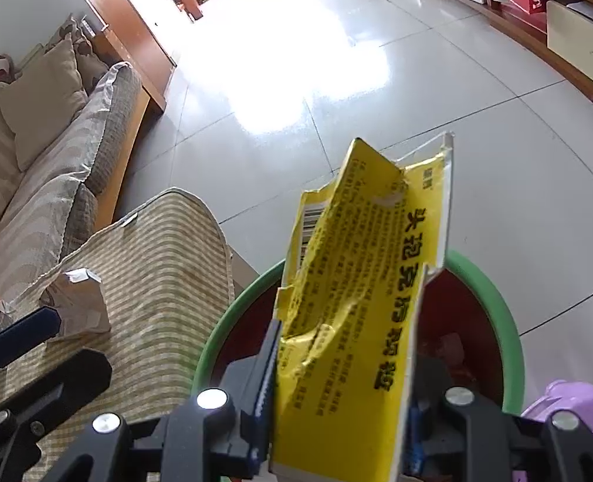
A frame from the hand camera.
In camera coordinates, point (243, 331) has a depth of 310 mm.
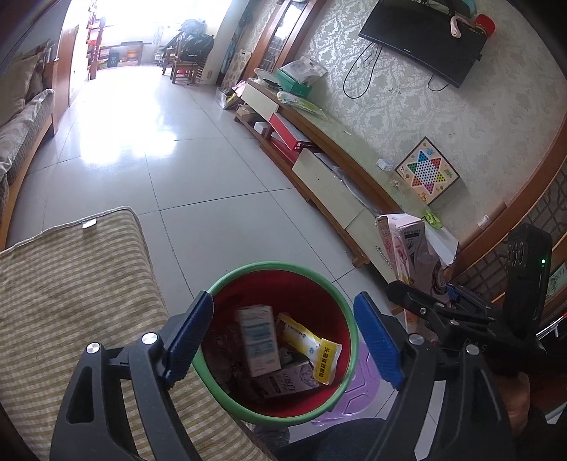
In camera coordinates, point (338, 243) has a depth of 1149 mm.
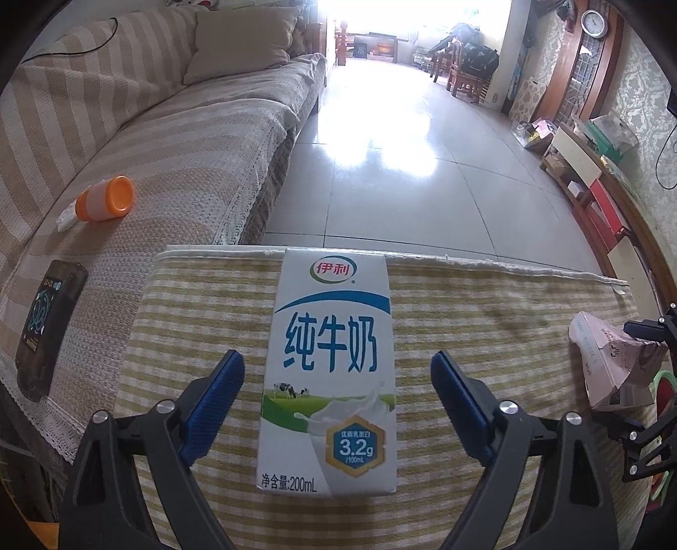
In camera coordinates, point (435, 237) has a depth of 812 mm.
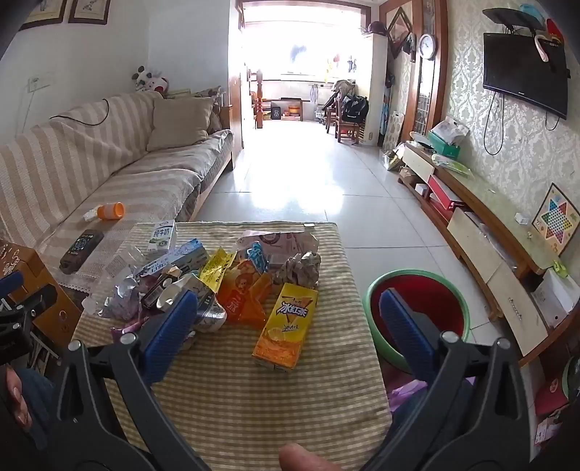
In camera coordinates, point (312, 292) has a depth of 334 mm.
